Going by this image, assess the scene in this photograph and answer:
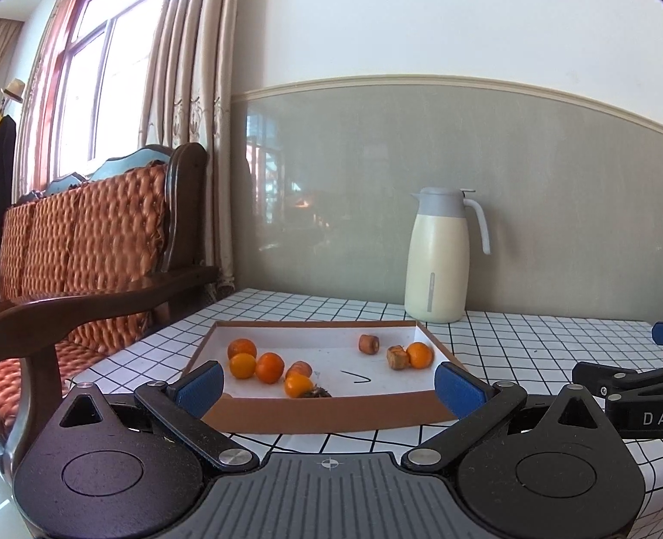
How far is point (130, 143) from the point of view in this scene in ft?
3.53

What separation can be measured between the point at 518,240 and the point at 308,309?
51.8cm

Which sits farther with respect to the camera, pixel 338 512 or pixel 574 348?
pixel 574 348

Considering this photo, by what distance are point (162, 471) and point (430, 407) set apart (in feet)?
1.03

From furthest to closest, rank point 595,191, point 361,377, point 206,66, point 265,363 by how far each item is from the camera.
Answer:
point 206,66
point 595,191
point 361,377
point 265,363

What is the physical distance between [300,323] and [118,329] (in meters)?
0.56

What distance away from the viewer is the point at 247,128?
0.82m

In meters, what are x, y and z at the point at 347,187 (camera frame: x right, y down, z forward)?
(0.039, -0.202, 0.775)

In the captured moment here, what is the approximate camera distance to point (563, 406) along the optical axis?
68 millimetres

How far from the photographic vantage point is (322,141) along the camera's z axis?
2.534ft

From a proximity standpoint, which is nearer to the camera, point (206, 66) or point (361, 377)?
point (361, 377)

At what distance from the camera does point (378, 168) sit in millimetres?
745

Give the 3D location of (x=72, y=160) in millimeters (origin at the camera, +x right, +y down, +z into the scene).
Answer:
(-1387, -608, 1244)

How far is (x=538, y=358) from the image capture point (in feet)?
1.49

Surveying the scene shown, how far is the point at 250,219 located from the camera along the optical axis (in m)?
0.86

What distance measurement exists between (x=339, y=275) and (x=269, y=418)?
21.51 inches

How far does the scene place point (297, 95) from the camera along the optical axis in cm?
76.8

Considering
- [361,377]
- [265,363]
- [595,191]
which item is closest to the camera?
[265,363]

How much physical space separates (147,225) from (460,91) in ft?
2.75

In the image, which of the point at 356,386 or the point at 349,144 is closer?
the point at 356,386

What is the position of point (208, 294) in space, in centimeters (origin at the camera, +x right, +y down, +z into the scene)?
(-34.1, 6.7, 85.3)

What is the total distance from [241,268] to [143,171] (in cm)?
40.1

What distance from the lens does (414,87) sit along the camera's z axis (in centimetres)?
68.2
